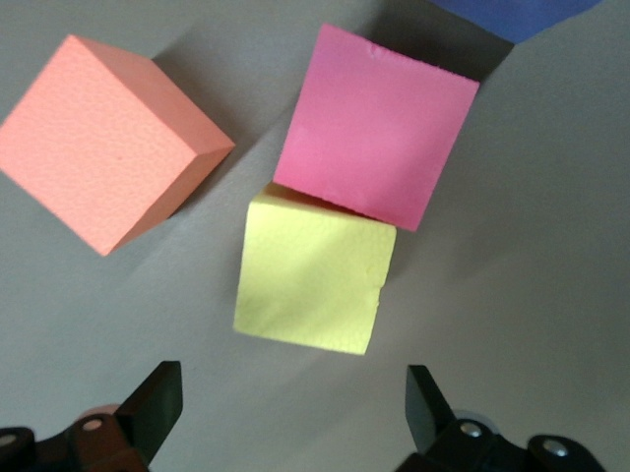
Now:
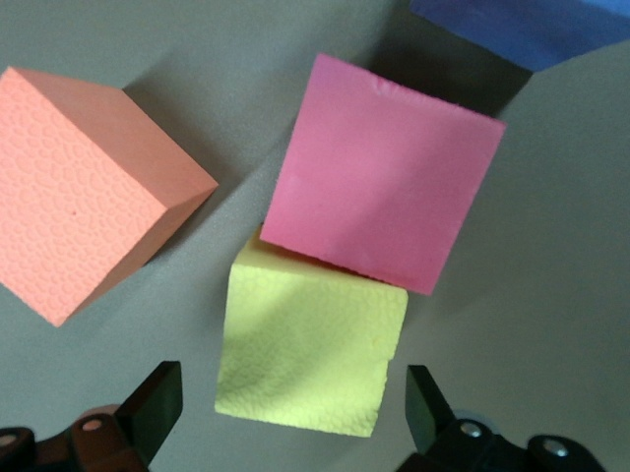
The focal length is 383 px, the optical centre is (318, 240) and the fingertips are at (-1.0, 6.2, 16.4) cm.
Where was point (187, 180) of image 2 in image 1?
[210, 137]
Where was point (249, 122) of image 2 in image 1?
[262, 89]
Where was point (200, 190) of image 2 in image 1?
[221, 146]
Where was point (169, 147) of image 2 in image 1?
[193, 109]
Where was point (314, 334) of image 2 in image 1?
[317, 263]
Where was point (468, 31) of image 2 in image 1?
[454, 6]
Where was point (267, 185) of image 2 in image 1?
[277, 145]
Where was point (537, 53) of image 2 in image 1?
[517, 25]
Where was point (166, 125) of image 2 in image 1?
[190, 91]
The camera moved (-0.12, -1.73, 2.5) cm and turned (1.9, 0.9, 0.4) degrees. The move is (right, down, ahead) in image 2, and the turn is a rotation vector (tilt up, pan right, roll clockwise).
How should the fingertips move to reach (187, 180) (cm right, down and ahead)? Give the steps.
Match in image 1: (210, 137)
Lens distortion: small
Corrected for the turn = (210, 137) rotated by (-1.9, -0.9, -0.4) degrees = (204, 151)
Parallax in y = 151 - 180 = -29 px
Pixels from centre = 151 - 240 = -89 px
Depth = (focal length * move down - pixels from centre * move ahead) / parallax = (383 * (-1.73) - (-89) * 2.5) / (-29) = (-662.59 - (-222.5)) / (-29) = -440.09 / (-29) = 15.2 cm
Right of the camera = (x - centre x) * depth / focal length = (187 - 318) * 15.2 / 383 = -5.2 cm
Down from the camera = (y - centre y) * depth / focal length = (180 - 240) * 15.2 / 383 = -2.4 cm
From the fingertips = (right, down, depth) - fingertips = (-5.2, -2.4, 15.2) - (-1.0, 6.2, 16.4) = (-4.2, -8.6, -1.2) cm
Would closing now pinch that exact spot? no
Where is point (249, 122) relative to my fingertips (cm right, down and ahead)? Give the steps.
Match in image 1: (262, 89)
Lens distortion: small
Corrected for the turn = (262, 89) rotated by (-1.9, -0.9, -0.4) degrees = (256, 104)
Parallax in y = 104 - 122 = -18 px
Pixels from centre = 104 - 240 = -136 px
Depth = (focal length * move down - pixels from centre * move ahead) / parallax = (383 * (-1.73) - (-136) * 2.5) / (-18) = (-662.59 - (-340)) / (-18) = -322.59 / (-18) = 17.9 cm
Right of the camera = (x - centre x) * depth / focal length = (249 - 318) * 17.9 / 383 = -3.2 cm
Down from the camera = (y - centre y) * depth / focal length = (122 - 240) * 17.9 / 383 = -5.5 cm
From the fingertips = (right, down, depth) - fingertips = (-3.2, -5.5, 17.9) - (-1.0, 6.2, 16.4) = (-2.2, -11.7, 1.5) cm
Would closing now pinch that exact spot? no
